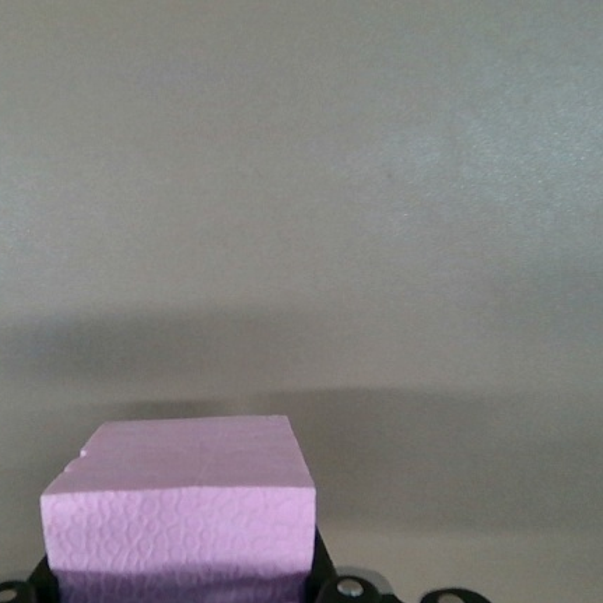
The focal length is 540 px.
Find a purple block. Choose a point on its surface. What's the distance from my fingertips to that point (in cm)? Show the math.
Where the fingertips would meet: at (192, 535), depth: about 16.4 cm
Purple block: at (179, 521), depth: about 11.2 cm
Forward = object depth - fingertip depth = 11.2 - 16.4 = -5.2 cm
Right of the fingertips: about 0.1 cm
Down from the fingertips: about -2.2 cm
Straight-line distance = sqrt(forward^2 + right^2 + down^2) = sqrt((-5.2)^2 + 0.1^2 + (-2.2)^2) = 5.6 cm
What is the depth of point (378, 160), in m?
0.222
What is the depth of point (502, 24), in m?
0.208
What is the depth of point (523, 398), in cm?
22.7
